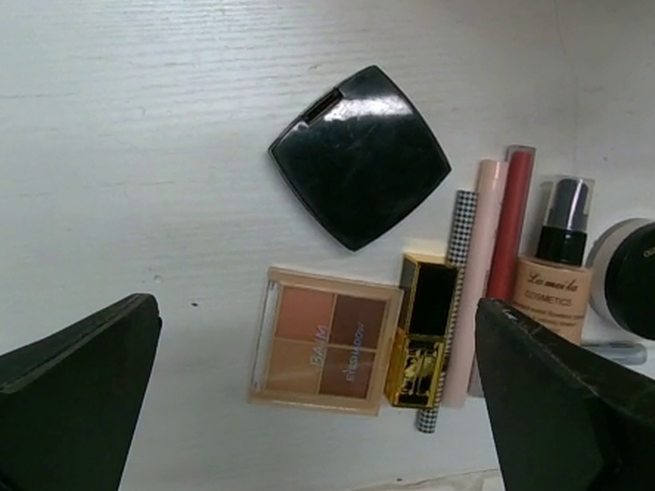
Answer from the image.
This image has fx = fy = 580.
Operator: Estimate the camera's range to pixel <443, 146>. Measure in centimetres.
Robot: 28.9 cm
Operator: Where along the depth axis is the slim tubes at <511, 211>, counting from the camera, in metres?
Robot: 0.292 m
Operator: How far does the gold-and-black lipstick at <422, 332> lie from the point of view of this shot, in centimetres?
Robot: 28.2 cm
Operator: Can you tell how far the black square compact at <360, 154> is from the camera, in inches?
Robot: 10.4 in
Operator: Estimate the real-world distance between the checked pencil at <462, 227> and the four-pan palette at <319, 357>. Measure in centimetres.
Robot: 9.7 cm
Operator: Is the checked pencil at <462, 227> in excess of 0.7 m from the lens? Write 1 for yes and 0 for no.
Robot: 0
